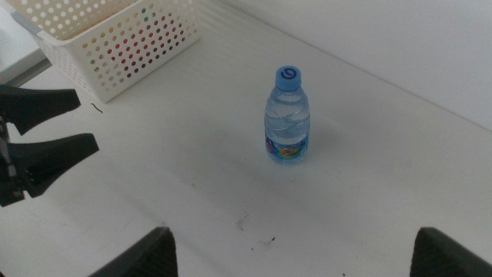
<question>Would you mind estimating how wide the bottle at (287, 106) is?
Options: 1.6 inches | 0.8 inches | 2.3 inches | 1.2 inches</question>
<answer>2.3 inches</answer>
<question>Give me the range from the camera to the bottle at (287, 106).
Options: 8.9 inches | 28.0 inches | 19.1 inches | 13.0 inches</question>
<answer>19.1 inches</answer>
